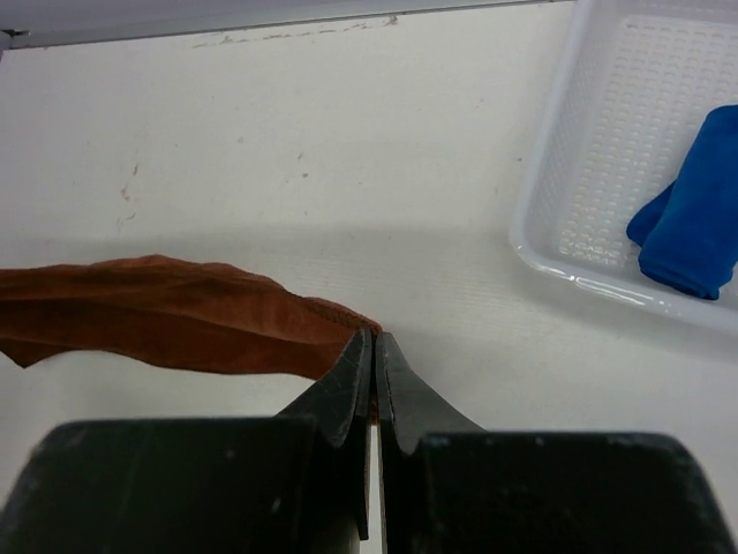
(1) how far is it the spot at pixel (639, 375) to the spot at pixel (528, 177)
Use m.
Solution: 0.218 metres
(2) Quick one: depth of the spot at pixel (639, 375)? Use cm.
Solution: 42.4 centimetres
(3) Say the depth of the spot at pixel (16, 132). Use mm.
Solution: 688 millimetres
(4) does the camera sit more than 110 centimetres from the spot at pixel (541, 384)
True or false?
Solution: false
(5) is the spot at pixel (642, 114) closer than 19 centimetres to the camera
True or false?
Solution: false
